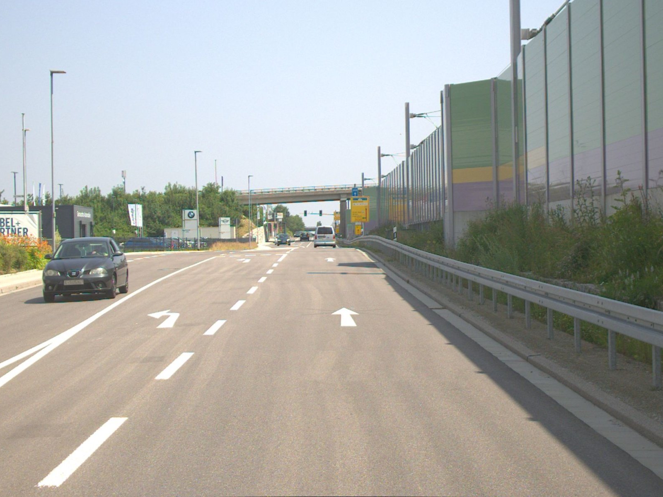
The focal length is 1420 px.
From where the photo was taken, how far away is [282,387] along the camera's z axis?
45.5 feet

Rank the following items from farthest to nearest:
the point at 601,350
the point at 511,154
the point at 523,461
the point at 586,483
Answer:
the point at 511,154 → the point at 601,350 → the point at 523,461 → the point at 586,483

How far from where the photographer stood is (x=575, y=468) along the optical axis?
30.8 ft

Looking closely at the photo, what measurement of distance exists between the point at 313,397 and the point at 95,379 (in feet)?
9.65

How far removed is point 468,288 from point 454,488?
23.6 metres

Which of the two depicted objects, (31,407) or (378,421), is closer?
(378,421)

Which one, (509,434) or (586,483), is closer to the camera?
(586,483)

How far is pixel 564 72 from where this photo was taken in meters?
35.9

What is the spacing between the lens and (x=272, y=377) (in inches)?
579

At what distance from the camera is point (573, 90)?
3470cm

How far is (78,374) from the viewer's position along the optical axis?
15573mm

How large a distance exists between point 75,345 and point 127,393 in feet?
21.5

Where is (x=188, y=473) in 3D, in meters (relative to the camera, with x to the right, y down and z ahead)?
(-0.92, 1.43, 9.11)

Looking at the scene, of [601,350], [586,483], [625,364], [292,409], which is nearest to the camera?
[586,483]

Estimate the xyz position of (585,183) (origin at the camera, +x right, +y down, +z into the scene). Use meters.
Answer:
(5.94, -1.52, 33.15)

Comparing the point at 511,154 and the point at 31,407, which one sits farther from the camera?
the point at 511,154

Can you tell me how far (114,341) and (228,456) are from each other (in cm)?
1070

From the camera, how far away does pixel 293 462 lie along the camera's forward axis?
9438mm

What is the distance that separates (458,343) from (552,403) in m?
6.35

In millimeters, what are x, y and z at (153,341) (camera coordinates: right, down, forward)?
(-2507, 1292, 19965)

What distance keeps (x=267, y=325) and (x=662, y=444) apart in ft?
41.1

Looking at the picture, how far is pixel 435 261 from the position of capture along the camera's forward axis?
4119 centimetres

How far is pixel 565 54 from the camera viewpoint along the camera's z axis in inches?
1410
